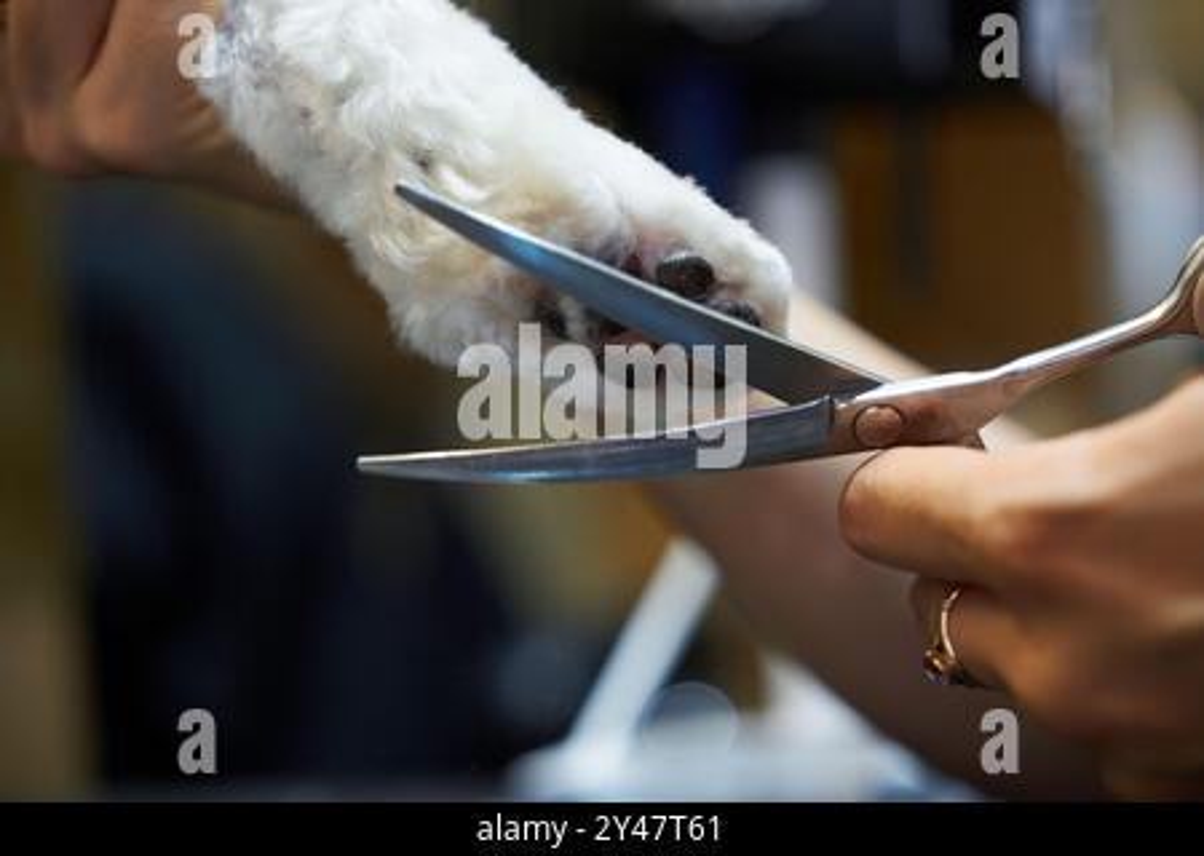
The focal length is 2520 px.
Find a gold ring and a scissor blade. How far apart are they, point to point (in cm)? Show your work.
Gold ring: at (945, 651), depth ~ 47.3 cm
Scissor blade: at (648, 308), depth ~ 47.9 cm
Offset across the image ~ 8.5 cm
Depth offset = 47.9 - 47.3 = 0.6 cm
Total distance = sqrt(offset across the image**2 + depth offset**2) = sqrt(8.5**2 + 0.6**2) = 8.5 cm
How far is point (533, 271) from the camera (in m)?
0.478
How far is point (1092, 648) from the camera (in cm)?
43.2
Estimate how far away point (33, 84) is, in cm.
55.9
